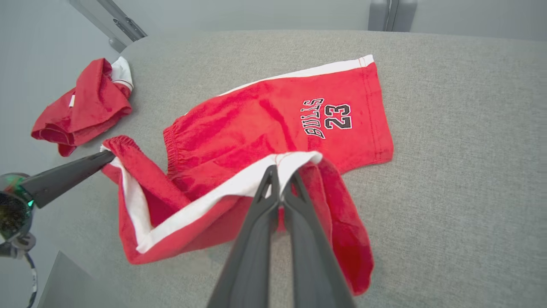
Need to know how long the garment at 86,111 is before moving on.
Around 7.9 inches long.
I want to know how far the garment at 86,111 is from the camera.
Its depth is about 14.1 inches.
